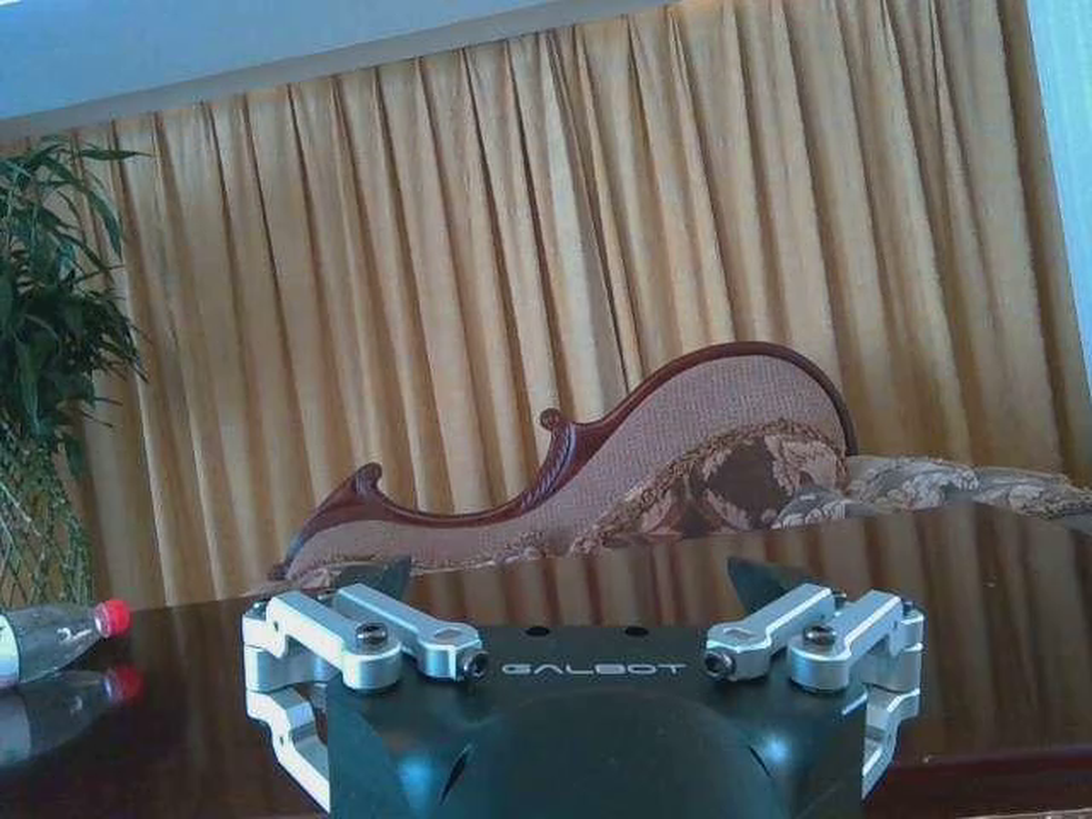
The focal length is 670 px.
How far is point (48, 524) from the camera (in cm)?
191.8
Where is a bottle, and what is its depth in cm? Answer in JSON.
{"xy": [53, 633], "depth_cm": 57.2}
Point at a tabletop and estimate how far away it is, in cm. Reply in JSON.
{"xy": [956, 613], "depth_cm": 42.2}
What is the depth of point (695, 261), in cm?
241.5
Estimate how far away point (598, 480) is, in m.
1.857
